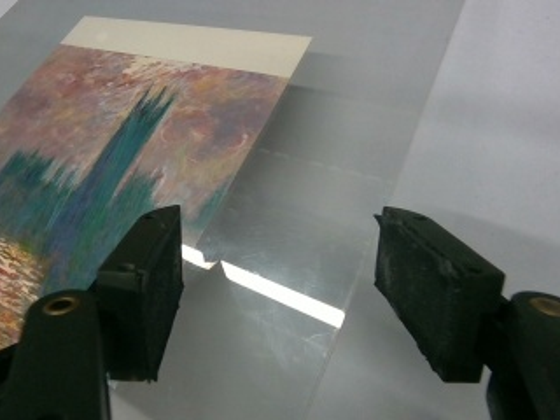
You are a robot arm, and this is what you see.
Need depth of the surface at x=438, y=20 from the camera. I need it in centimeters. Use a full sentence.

The surface at x=438, y=20 sits 16.6 centimeters from the camera.

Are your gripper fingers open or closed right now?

The gripper fingers are open, with a clear gap between them.

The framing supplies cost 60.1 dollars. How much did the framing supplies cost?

The framing supplies cost 60.1 dollars.

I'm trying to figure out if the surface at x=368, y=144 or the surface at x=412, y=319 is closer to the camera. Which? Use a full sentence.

Of the surface at x=368, y=144 and the surface at x=412, y=319, the shallower in depth is the surface at x=412, y=319.

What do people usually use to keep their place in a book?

A bookmark

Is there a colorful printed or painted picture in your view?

Yes, there is a colorful picture on the left side of the view.

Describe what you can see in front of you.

A painterly picture with blue-green, pink and orange brushstrokes lies on a grey surface, with a clear, shiny sheet of plastic beside it. Two black gripper fingers reach in from the lower left and lower right. A bright strip of light reflects off the plastic between them.

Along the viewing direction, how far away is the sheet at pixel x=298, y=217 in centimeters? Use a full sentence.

The picture puts the sheet at pixel x=298, y=217 at a depth of 15.3 centimeters.

